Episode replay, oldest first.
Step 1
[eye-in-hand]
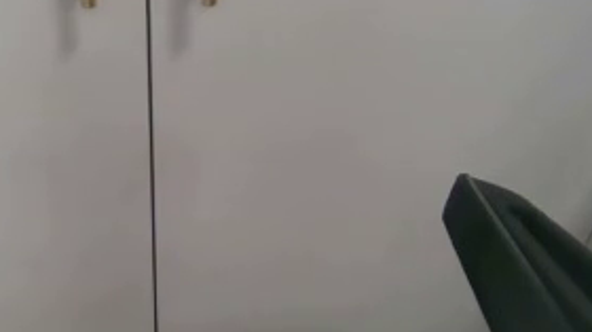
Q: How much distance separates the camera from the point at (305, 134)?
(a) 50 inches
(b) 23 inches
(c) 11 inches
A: (b) 23 inches
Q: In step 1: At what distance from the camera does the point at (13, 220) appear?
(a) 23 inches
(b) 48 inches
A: (a) 23 inches
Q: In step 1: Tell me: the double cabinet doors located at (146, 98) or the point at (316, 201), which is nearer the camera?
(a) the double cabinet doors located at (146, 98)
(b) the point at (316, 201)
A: (a) the double cabinet doors located at (146, 98)
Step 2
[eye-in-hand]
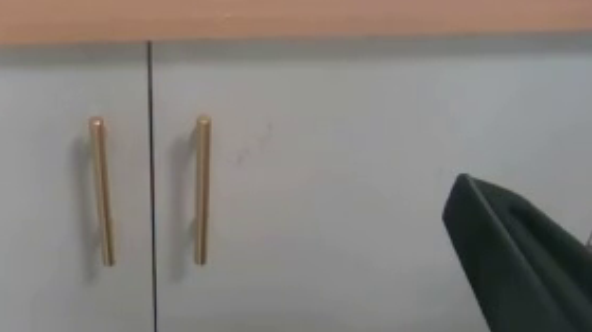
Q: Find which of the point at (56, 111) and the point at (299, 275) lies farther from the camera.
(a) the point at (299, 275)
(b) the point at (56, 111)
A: (a) the point at (299, 275)
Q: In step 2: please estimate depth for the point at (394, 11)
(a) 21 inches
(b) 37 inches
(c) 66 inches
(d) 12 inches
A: (a) 21 inches
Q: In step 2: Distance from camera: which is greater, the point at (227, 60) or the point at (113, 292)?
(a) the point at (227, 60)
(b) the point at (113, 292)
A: (b) the point at (113, 292)
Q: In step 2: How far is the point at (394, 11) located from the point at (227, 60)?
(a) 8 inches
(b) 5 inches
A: (b) 5 inches
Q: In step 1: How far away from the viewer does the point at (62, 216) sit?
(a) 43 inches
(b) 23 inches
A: (b) 23 inches
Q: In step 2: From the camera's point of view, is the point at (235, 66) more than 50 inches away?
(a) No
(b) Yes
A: (a) No
